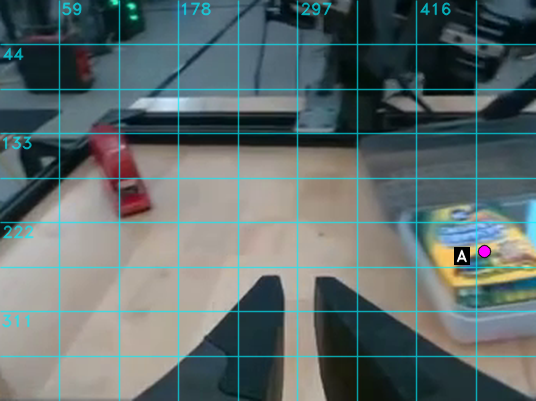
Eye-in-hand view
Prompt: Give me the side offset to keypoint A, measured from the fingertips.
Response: right 16.0 cm

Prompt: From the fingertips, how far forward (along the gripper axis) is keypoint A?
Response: approx. 24.2 cm

